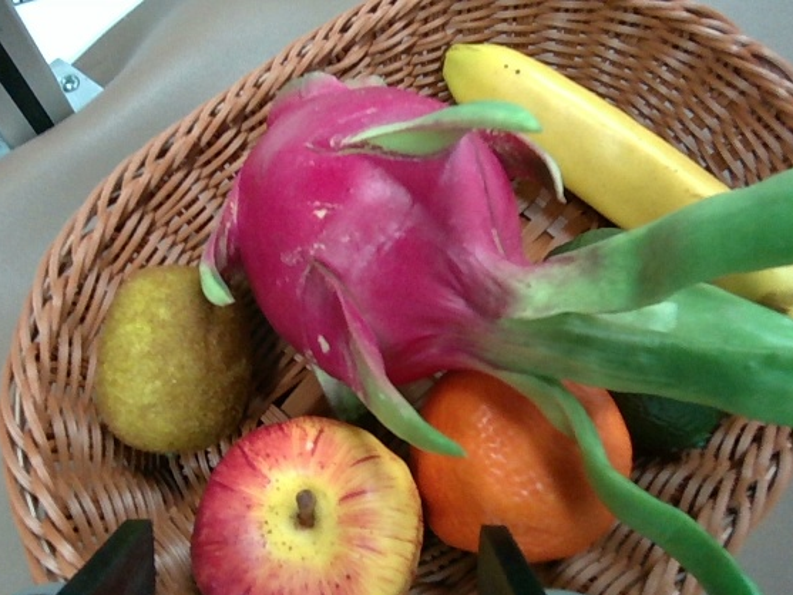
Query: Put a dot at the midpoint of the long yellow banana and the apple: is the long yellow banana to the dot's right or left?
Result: right
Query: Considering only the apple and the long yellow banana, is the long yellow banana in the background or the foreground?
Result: the background
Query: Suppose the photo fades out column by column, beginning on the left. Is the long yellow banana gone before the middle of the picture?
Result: no
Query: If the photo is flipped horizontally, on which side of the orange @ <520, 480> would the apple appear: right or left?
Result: right
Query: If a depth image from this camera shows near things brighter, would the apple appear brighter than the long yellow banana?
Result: yes
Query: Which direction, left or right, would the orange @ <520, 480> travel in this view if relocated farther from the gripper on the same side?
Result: right
